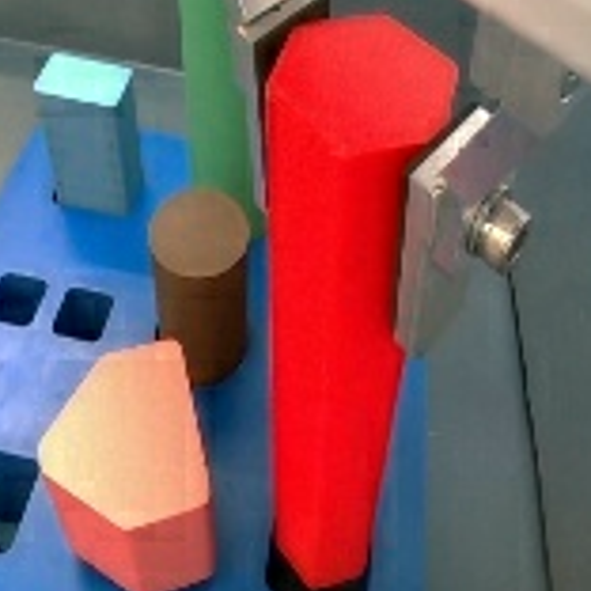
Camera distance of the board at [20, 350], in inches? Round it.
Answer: Close to 11 in.
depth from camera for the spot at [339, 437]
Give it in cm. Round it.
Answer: Around 17 cm.
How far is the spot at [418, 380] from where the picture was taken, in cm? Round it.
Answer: The camera is 28 cm from the spot at [418, 380].
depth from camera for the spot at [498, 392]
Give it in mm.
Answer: 338 mm.
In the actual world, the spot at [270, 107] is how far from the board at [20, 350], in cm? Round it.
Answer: My estimate is 19 cm.
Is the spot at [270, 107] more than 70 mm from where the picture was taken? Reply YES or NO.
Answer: YES
